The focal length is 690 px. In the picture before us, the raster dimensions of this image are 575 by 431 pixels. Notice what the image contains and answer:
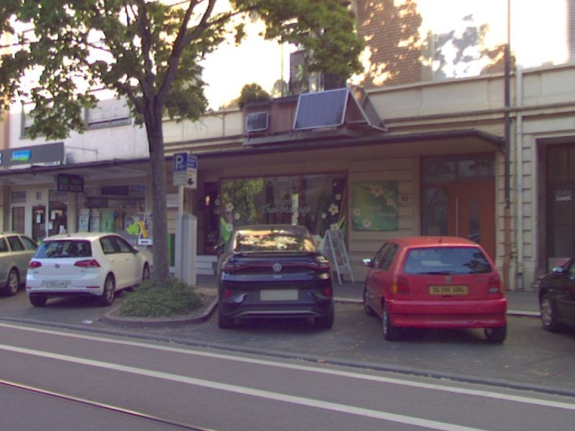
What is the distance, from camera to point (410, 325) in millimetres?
9985

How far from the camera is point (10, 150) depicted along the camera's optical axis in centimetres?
2278

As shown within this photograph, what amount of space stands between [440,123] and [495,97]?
1.28 meters

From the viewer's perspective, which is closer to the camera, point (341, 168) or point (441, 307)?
point (441, 307)

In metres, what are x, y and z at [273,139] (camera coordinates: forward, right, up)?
(18.45, -0.42, 1.94)

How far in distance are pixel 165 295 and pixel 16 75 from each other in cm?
609

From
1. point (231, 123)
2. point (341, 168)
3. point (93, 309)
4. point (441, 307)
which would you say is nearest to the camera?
point (441, 307)

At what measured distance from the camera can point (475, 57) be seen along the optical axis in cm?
1737

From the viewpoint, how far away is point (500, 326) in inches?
397

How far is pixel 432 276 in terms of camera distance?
32.3 feet

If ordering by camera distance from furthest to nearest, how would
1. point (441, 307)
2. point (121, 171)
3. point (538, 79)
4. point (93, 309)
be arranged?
1. point (121, 171)
2. point (538, 79)
3. point (93, 309)
4. point (441, 307)

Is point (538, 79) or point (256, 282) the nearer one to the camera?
point (256, 282)

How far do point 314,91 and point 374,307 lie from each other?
8674 millimetres

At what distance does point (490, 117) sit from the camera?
16.9m

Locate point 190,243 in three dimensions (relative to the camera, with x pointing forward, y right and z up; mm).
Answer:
(15489, -2200, -622)

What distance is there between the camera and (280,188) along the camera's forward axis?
2085 centimetres

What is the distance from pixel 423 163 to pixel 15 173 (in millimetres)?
13357

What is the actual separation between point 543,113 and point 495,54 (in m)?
1.71

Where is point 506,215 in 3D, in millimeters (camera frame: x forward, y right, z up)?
(16724, 4783, 6)

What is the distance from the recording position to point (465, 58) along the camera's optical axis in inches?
688

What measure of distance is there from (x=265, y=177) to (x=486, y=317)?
427 inches

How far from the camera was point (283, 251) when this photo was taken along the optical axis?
1240 cm

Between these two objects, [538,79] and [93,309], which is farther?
[538,79]
